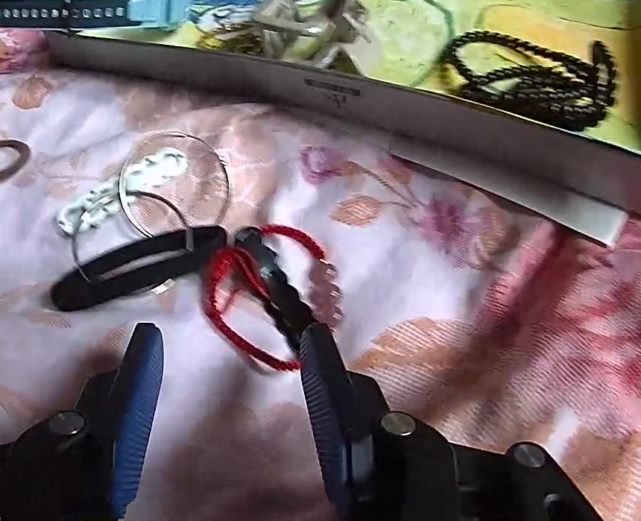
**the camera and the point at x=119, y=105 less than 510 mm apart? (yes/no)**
Yes

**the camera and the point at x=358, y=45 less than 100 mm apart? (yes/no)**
No

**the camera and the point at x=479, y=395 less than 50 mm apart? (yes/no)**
No

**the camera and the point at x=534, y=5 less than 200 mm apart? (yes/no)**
No

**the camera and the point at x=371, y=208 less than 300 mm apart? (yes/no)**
Yes

